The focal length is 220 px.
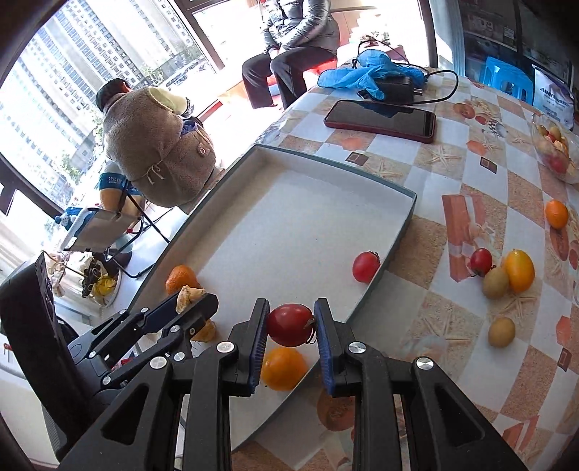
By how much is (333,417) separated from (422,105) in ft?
1.370

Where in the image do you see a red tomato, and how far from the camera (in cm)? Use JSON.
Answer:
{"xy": [290, 325], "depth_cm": 10.7}

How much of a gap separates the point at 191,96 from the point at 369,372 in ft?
7.317

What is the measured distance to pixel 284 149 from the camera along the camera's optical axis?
0.795 ft

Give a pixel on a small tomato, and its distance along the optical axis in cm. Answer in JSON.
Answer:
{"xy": [480, 262], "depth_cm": 13.5}

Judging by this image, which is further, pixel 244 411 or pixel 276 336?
pixel 244 411

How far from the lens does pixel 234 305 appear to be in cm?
21.1

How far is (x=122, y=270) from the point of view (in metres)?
1.214

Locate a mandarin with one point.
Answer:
[556,214]

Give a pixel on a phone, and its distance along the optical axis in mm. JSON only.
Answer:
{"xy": [380, 120], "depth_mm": 256}

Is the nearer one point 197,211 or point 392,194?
point 392,194

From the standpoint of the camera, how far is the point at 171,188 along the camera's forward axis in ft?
2.577

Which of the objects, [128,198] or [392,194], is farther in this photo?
[128,198]

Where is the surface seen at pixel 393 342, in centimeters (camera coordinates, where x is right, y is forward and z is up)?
(8.0, 15.2, -7.5)

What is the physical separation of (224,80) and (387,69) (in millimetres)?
1553

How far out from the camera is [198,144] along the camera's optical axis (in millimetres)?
793

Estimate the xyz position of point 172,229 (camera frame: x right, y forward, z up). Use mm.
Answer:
(-716, 1199, 110)

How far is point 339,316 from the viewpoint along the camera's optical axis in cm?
17.5

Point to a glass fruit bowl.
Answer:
[554,152]

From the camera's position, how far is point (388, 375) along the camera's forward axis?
0.198 feet

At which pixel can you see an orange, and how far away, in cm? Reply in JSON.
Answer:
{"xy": [283, 368], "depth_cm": 14.2}

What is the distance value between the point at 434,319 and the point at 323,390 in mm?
106

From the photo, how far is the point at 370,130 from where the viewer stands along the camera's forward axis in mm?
260
